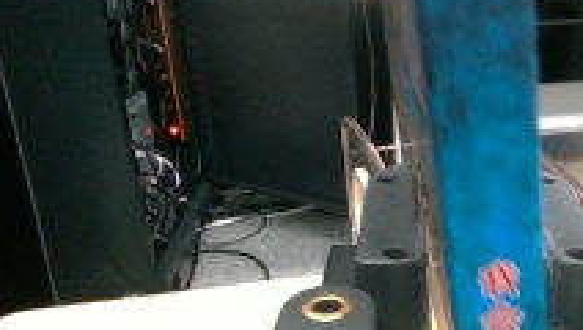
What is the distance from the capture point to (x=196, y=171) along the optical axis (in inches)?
76.48

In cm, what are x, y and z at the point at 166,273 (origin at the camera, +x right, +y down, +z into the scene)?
(-30.1, 27.2, 155.8)

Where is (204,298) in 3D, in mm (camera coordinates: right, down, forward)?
(-55, 88, 409)

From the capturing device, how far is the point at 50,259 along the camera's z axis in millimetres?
1466

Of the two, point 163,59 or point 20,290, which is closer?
point 20,290

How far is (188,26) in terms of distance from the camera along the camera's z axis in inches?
71.83

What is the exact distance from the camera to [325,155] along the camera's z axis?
1677 millimetres

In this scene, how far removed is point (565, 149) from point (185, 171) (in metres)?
1.640

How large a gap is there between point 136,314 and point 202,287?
125.3 centimetres

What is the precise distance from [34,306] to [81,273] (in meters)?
0.184

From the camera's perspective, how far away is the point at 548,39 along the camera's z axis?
1.767 metres

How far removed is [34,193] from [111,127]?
0.715 ft

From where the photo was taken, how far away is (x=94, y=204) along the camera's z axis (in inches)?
56.38

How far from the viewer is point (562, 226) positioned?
3.20 inches

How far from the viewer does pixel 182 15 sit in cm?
181.3

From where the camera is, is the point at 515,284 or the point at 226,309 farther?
the point at 226,309

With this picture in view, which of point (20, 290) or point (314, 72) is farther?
point (314, 72)

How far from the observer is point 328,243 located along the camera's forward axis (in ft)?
5.790

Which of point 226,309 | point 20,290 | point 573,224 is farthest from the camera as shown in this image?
point 20,290

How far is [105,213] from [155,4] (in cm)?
65.2

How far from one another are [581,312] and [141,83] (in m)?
1.818

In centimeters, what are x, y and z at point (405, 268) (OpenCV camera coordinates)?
(1.5, 1.4, 7.8)

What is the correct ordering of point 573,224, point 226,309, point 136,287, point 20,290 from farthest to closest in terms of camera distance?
1. point 136,287
2. point 20,290
3. point 226,309
4. point 573,224
